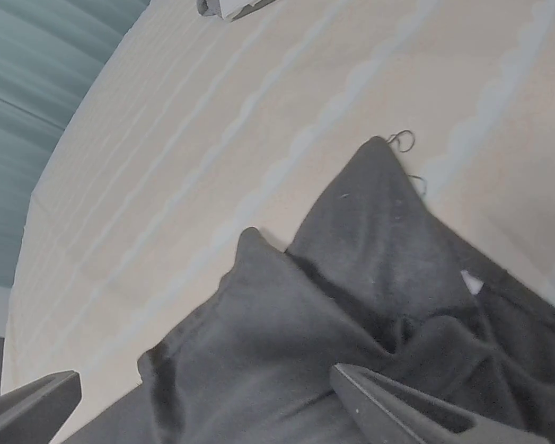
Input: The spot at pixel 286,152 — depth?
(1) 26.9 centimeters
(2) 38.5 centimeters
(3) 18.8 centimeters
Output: (3)
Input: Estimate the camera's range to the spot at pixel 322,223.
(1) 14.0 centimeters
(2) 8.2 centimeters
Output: (1)
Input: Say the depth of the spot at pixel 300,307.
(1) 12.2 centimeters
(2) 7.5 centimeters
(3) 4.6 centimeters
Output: (1)
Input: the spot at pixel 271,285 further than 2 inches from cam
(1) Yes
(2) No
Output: (1)
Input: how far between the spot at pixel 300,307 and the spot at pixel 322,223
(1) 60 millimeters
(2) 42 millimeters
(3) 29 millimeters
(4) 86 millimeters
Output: (2)
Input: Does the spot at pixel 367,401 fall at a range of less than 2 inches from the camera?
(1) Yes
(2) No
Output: (2)
